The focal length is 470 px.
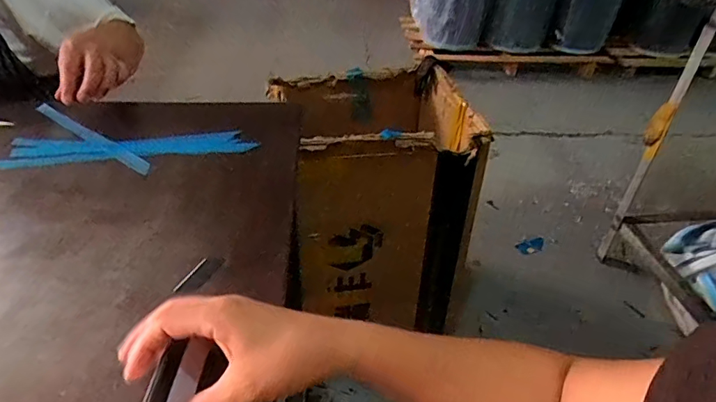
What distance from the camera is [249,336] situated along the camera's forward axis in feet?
0.97

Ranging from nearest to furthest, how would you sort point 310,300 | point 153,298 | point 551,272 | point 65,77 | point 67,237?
point 153,298 → point 67,237 → point 65,77 → point 310,300 → point 551,272

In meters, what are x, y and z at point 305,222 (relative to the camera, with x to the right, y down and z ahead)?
(-0.115, 0.046, 1.014)

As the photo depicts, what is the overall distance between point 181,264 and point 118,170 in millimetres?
185

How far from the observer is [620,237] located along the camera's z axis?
1589mm

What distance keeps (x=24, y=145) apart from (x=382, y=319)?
86.5 cm

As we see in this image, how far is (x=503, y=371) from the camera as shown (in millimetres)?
336

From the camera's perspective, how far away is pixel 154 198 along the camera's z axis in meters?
0.51

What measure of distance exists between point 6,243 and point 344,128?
1020 mm

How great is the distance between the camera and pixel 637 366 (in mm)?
307

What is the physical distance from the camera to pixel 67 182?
1.709 feet

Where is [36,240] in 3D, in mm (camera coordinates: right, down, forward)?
(-312, 38, 452)

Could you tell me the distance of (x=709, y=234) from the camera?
1494 millimetres

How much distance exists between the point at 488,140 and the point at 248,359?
0.75 metres

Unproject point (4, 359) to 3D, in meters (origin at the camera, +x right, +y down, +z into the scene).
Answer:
(-0.267, 0.120, 0.352)

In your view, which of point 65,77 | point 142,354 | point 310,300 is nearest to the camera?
point 142,354

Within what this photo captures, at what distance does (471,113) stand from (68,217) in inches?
31.06

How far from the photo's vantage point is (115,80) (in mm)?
641

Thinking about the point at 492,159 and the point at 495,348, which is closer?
the point at 495,348

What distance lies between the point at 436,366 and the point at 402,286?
84.8cm

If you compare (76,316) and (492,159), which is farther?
(492,159)

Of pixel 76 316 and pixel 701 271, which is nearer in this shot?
pixel 76 316

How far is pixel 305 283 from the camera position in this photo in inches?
42.79
